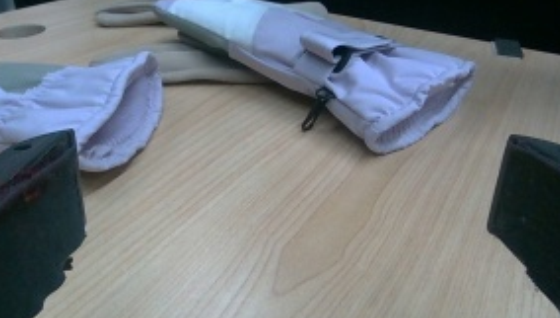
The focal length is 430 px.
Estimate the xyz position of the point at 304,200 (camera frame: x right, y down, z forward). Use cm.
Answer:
(1.1, 2.0, 21.2)

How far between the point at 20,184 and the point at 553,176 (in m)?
0.089

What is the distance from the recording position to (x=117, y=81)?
8.65 inches

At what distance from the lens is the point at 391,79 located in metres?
0.252

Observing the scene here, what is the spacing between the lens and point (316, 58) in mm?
266

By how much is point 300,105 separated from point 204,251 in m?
0.147

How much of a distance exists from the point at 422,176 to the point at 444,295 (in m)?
0.078

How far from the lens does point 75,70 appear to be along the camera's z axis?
251mm

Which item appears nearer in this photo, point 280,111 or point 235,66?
point 280,111

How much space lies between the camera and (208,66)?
0.317m

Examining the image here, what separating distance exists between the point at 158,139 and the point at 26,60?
0.616 ft

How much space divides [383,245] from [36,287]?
0.478 ft

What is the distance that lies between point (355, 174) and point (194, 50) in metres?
0.172

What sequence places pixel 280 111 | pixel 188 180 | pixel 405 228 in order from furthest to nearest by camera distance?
pixel 280 111 > pixel 188 180 > pixel 405 228

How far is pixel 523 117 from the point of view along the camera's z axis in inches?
11.62

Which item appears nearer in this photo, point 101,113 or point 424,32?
point 101,113

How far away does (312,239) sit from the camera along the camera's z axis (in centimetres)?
19.0

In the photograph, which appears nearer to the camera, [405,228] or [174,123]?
[405,228]

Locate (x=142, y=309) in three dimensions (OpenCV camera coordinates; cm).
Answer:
(-5.0, 5.4, 15.5)

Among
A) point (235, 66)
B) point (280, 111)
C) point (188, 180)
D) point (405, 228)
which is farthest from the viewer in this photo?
point (235, 66)

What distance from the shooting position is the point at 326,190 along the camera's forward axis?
0.718ft

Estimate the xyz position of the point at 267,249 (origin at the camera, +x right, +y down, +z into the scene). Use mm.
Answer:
(-6, 38, 183)

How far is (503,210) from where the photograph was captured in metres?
0.089
